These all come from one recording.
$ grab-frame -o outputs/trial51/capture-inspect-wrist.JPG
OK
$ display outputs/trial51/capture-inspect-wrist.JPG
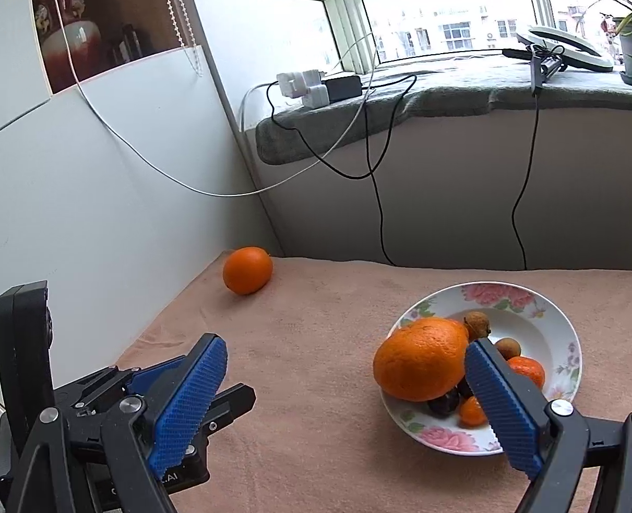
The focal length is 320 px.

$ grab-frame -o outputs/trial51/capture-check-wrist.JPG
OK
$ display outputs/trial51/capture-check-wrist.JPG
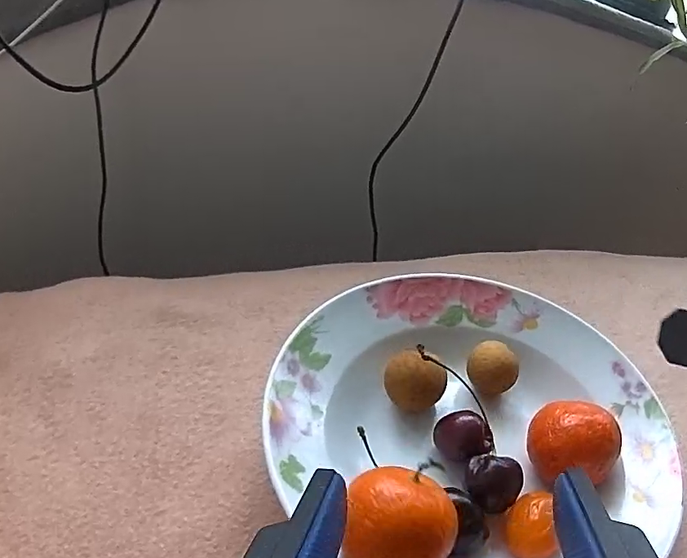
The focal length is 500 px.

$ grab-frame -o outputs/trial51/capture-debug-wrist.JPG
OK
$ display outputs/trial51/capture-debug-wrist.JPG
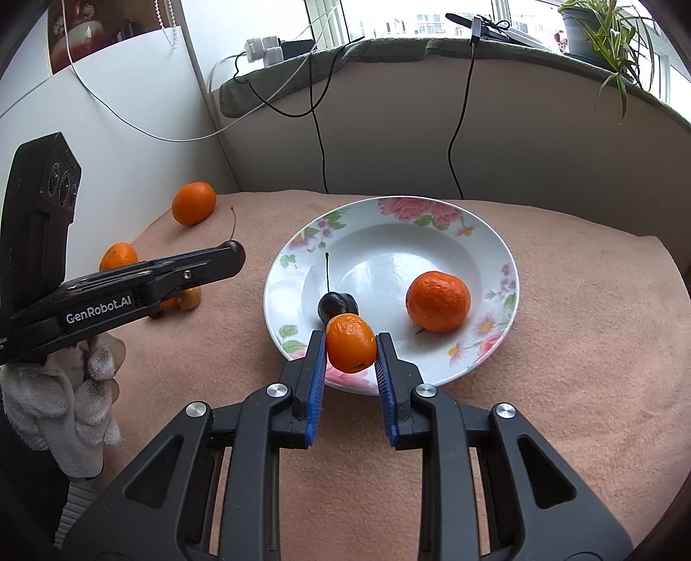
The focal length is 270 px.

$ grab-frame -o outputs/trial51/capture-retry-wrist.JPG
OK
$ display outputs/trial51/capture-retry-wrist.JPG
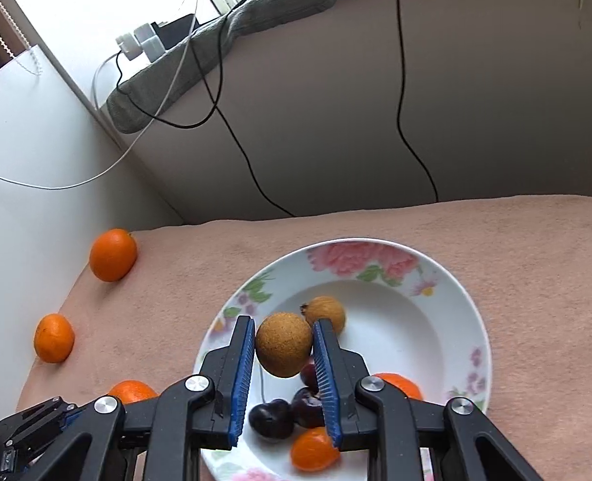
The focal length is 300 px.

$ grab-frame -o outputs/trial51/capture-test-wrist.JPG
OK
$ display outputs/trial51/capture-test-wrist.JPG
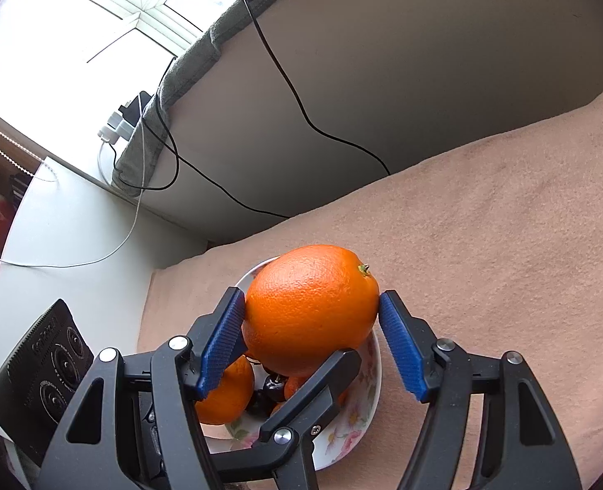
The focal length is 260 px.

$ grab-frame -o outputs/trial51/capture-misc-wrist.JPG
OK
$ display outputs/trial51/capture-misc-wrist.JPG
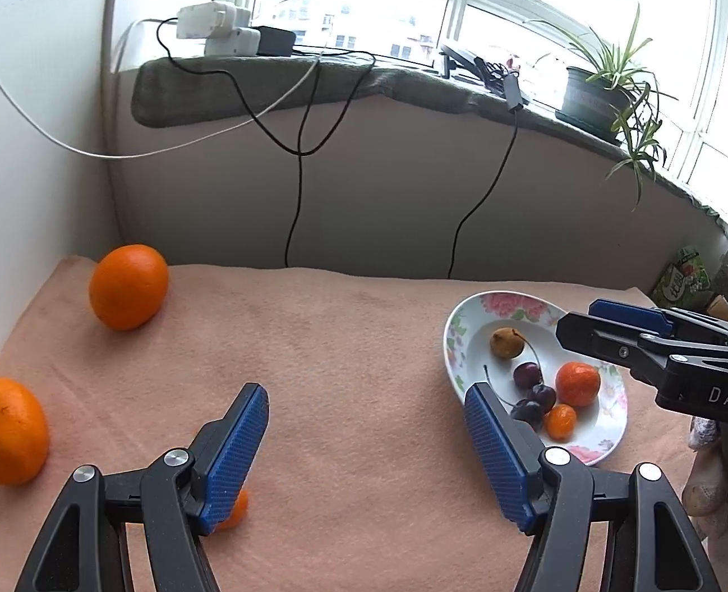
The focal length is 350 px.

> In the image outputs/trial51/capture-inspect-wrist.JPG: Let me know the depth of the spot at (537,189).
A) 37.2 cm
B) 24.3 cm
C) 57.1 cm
A
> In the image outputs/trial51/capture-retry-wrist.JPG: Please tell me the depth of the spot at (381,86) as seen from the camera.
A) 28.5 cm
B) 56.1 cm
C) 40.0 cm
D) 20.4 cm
A
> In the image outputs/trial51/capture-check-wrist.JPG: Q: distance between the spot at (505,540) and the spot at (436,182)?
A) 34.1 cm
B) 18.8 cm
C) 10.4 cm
A
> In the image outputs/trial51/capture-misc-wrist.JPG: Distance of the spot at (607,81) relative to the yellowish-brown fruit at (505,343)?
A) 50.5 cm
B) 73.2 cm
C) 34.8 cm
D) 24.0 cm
A
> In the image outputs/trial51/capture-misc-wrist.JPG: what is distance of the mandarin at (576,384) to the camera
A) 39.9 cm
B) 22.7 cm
B
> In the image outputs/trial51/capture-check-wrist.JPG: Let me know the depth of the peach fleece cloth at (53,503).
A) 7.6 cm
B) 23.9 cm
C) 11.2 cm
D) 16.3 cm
D
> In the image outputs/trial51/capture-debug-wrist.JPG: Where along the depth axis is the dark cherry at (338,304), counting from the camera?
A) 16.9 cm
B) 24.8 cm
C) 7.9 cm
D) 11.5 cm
A
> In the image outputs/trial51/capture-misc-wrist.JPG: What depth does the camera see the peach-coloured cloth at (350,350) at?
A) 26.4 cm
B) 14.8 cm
A
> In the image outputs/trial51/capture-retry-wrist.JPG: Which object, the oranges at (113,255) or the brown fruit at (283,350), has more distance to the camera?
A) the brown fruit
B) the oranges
B
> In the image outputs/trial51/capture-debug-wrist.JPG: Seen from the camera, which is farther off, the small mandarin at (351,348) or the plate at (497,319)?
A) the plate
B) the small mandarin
A
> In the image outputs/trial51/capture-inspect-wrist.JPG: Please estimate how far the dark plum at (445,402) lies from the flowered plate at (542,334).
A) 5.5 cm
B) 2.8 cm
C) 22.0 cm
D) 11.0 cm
D
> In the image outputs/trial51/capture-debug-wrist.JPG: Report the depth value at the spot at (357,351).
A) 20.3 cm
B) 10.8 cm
B
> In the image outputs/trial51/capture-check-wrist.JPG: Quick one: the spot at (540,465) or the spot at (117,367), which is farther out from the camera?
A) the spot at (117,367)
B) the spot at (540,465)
A
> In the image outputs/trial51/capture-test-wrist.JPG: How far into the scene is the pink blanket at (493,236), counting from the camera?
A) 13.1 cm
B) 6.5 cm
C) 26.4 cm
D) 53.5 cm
A
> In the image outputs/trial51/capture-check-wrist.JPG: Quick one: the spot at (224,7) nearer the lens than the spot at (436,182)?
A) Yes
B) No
A
